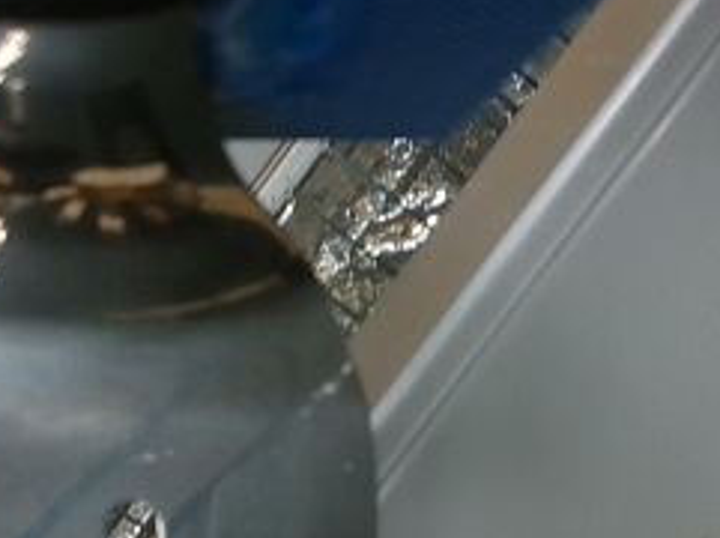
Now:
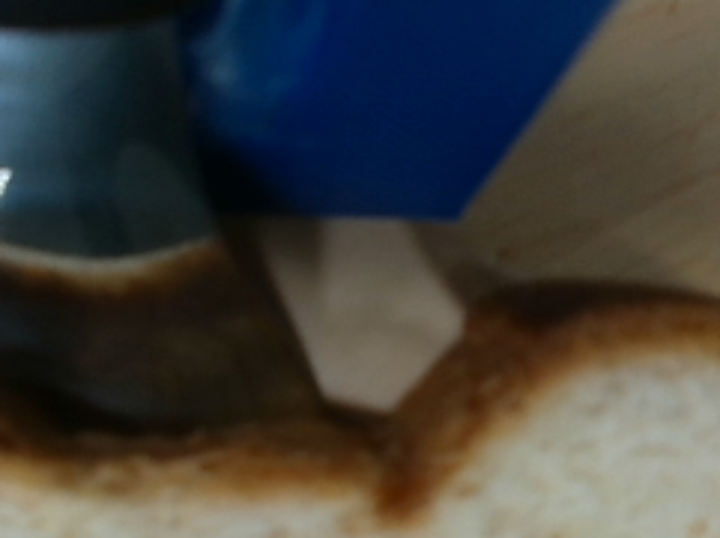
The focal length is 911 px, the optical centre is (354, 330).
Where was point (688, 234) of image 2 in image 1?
out of view
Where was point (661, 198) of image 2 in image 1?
out of view
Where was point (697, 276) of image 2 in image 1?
out of view
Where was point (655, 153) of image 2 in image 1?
out of view
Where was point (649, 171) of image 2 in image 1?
out of view
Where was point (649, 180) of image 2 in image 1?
out of view
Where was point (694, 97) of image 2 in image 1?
out of view
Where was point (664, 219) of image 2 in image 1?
out of view
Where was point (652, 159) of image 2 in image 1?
out of view
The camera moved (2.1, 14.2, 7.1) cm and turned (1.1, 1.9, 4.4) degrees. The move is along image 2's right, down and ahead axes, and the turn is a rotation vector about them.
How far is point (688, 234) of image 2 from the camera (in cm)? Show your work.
Same point in image 1: out of view, so can't triangulate
Depth: about 10.6 cm
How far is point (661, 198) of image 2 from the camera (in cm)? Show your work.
Same point in image 1: out of view, so can't triangulate
Depth: about 10.5 cm
